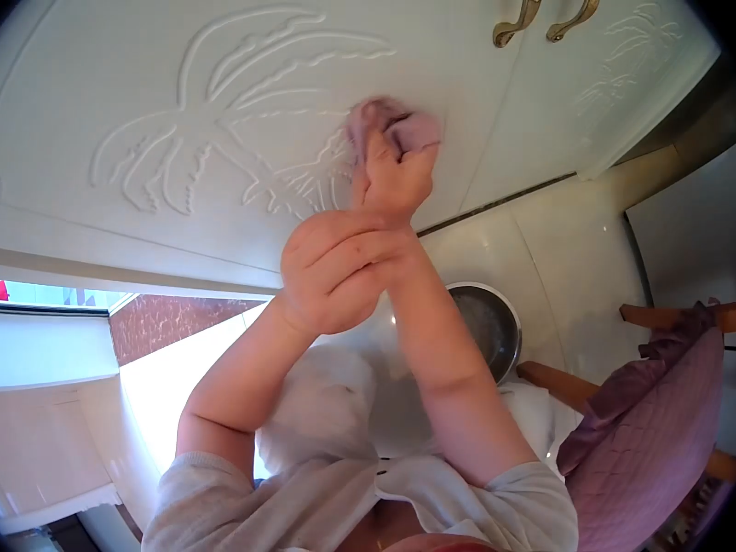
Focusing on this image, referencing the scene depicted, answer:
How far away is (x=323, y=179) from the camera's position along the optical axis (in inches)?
10.50

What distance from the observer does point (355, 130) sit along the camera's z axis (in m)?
0.19

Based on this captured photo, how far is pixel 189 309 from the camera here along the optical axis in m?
0.79

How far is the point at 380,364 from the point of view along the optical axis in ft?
2.22

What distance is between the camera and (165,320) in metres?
0.81

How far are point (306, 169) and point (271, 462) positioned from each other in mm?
383

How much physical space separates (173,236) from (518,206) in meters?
0.75

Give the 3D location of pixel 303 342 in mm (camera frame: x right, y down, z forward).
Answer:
(-59, 62, 254)

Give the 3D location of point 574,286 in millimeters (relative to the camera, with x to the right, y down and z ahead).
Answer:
(564, 27, 623)

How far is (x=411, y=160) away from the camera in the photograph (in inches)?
8.15

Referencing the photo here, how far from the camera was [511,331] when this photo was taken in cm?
59.3

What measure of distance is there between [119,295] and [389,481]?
4.254ft

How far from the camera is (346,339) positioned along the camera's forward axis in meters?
0.58

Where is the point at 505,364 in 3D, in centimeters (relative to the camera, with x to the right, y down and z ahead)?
(30.4, 19.3, 55.1)

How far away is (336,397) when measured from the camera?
0.37 m
